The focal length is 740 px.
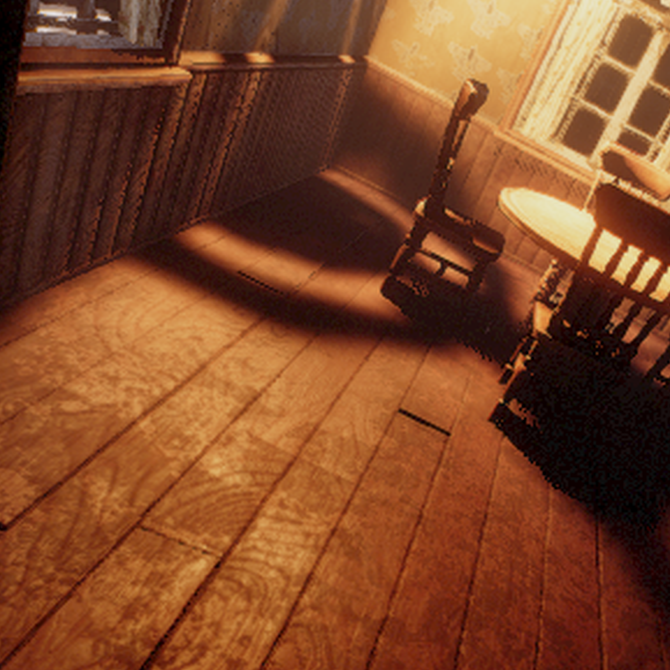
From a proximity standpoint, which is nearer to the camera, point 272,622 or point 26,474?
point 272,622

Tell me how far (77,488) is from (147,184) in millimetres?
1644

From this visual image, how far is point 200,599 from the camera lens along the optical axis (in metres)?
1.98

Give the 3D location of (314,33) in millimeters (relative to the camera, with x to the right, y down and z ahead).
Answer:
(-72, -1719, 4688)

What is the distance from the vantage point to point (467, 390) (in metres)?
3.65

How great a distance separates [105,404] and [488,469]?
1485 millimetres

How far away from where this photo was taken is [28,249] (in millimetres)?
2869

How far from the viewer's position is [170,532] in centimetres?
216

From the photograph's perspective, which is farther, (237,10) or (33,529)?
(237,10)

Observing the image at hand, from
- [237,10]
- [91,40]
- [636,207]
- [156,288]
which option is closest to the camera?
[91,40]

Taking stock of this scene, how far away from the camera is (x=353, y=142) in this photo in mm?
6190

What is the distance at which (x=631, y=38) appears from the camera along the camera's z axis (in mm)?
6739

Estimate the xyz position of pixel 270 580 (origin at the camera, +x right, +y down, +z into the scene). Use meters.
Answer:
(-0.18, 0.71, 2.11)

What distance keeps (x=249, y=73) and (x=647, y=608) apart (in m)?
3.10

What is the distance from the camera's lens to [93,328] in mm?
2970

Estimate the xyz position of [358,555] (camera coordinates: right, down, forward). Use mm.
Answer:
(77, 705, 2318)

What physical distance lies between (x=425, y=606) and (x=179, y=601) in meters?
0.73

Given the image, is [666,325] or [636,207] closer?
[636,207]

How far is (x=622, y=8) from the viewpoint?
5.32 metres

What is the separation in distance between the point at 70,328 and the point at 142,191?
81 centimetres

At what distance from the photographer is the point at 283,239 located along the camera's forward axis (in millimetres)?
4494

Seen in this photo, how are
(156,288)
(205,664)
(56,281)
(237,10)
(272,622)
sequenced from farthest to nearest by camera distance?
(237,10)
(156,288)
(56,281)
(272,622)
(205,664)

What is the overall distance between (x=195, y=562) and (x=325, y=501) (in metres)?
0.55
